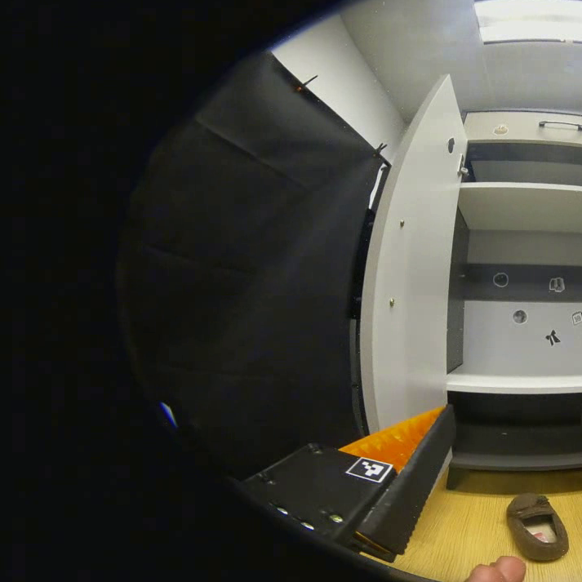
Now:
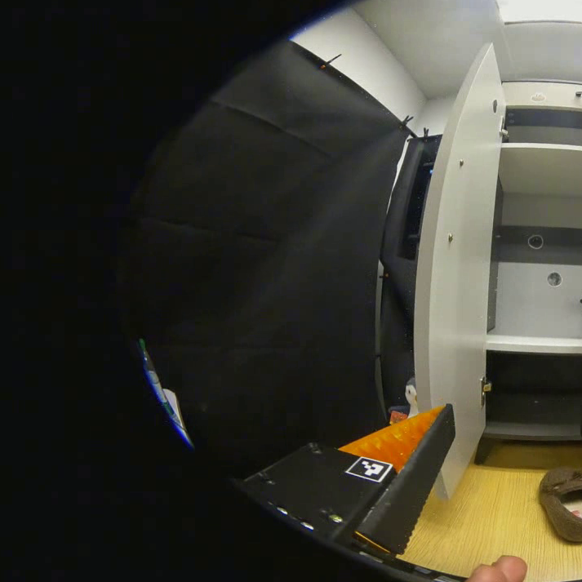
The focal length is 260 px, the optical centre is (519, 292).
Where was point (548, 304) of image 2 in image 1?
[513, 341]
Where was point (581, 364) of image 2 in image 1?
[543, 402]
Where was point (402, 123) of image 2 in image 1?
[376, 151]
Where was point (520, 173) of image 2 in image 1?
[483, 210]
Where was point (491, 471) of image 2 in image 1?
[461, 495]
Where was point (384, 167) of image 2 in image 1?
[357, 198]
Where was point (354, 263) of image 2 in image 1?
[328, 295]
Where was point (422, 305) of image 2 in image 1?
[367, 367]
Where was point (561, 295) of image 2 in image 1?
[526, 332]
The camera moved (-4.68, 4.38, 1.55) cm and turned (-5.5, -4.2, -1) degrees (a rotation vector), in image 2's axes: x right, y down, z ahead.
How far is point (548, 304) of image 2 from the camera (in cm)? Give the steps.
Same point in image 1: (513, 341)
Lens distortion: too large to triangulate
Depth ≈ 73.2 cm
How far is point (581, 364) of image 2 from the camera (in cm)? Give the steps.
Same point in image 1: (543, 402)
Lens distortion: too large to triangulate
Depth ≈ 70.8 cm
